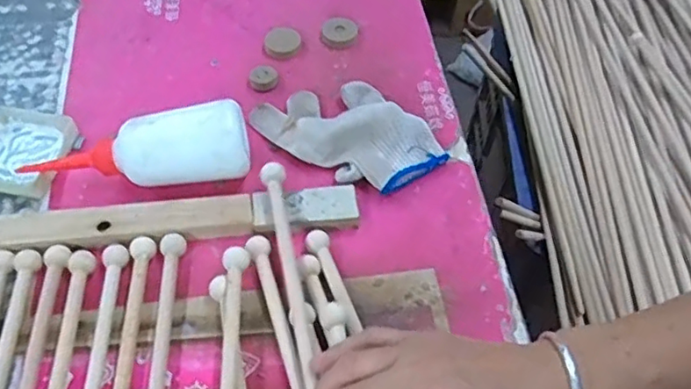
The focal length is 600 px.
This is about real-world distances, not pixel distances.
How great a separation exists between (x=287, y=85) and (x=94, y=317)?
26.9 centimetres

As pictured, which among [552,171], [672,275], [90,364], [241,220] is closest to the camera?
[90,364]

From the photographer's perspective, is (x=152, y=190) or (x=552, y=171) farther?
(x=552, y=171)

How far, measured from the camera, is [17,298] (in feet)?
1.42

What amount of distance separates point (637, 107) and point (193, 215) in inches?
25.52

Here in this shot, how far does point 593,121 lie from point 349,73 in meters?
0.41

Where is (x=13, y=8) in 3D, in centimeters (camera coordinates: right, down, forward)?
(-33.9, -19.0, 61.6)

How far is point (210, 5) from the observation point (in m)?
0.63

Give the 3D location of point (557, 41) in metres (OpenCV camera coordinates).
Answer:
(0.314, -0.226, 0.894)

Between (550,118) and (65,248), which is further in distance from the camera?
(550,118)

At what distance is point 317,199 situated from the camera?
1.555 ft

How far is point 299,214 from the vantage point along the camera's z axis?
0.47 meters

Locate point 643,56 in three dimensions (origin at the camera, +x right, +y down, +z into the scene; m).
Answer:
(0.432, -0.200, 0.879)

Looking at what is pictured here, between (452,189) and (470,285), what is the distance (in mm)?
89

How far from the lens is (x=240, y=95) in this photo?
1.842 feet

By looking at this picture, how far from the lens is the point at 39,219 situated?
0.46 m

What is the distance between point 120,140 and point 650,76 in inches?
28.72

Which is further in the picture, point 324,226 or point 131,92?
point 131,92

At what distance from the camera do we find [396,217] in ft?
1.60

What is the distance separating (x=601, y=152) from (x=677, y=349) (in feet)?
1.63

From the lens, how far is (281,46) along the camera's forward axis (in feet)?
1.92

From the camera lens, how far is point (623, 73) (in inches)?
34.03

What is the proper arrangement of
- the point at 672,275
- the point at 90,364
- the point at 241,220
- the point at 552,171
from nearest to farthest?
the point at 90,364 < the point at 241,220 < the point at 672,275 < the point at 552,171
